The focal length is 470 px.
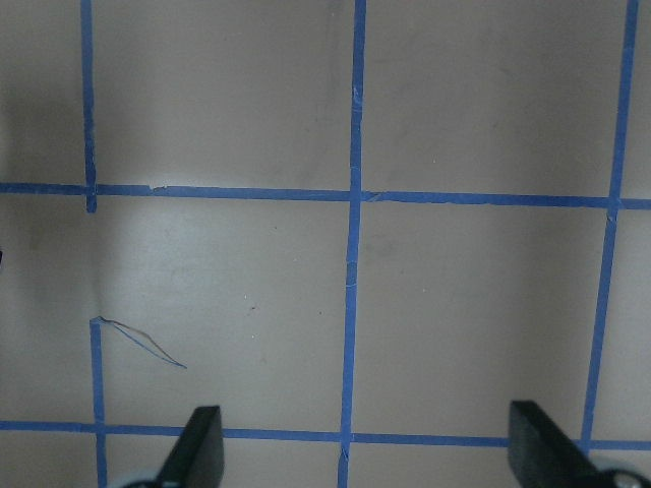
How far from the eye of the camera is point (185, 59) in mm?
422

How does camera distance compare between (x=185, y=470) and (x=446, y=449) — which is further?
(x=446, y=449)

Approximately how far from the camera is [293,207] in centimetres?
43.9

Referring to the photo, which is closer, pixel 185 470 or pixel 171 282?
pixel 185 470

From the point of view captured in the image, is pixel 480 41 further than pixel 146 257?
No

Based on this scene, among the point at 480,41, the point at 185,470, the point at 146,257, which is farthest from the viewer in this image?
the point at 146,257

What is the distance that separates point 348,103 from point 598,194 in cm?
24.4

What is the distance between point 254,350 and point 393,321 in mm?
137

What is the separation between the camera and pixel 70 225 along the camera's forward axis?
17.53 inches

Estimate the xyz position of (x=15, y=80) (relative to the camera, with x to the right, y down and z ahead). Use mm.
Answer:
(-284, -149, 427)

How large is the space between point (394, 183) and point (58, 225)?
1.041 ft

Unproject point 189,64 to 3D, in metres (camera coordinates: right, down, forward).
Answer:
(-0.123, -0.161, 0.423)

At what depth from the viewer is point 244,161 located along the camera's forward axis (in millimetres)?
434

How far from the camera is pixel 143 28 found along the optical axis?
0.419 m

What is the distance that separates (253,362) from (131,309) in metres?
0.128

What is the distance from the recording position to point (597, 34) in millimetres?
414

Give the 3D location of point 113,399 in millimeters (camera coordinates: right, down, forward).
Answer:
(-213, 154, 469)

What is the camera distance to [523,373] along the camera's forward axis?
45.8cm

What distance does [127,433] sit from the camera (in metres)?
0.474

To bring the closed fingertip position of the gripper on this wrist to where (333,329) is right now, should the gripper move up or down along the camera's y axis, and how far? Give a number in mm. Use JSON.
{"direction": "down", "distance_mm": 25}

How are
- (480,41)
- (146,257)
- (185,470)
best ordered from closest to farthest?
(185,470) → (480,41) → (146,257)

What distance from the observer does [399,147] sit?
43.0 cm

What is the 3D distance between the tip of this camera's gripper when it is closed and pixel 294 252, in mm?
293

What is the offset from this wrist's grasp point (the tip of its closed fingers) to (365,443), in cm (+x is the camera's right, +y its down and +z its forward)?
(2.6, 14.1, 31.1)

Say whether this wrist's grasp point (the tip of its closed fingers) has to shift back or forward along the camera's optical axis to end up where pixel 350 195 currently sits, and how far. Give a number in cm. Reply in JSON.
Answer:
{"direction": "forward", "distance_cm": 27.7}

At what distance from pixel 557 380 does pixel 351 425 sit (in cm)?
20.6

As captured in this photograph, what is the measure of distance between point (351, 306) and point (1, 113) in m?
0.370
